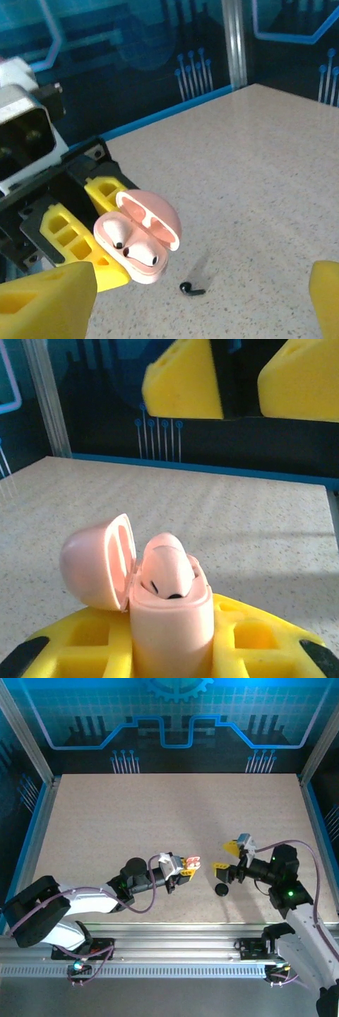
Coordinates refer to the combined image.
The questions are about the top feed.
With respect to the fingers, the pink case at (141, 244) is located on the left.
The gripper's remaining advance to be level with the pink case at (141, 244) is 4.9 centimeters.
